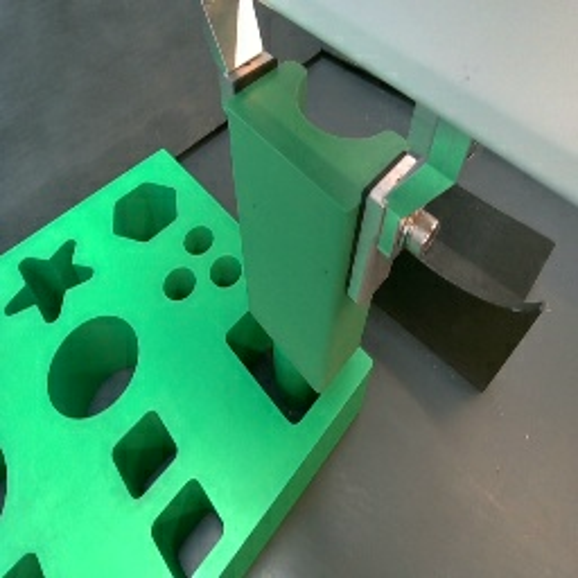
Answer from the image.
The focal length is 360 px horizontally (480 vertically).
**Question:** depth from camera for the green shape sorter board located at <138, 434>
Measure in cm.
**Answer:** 19.8 cm

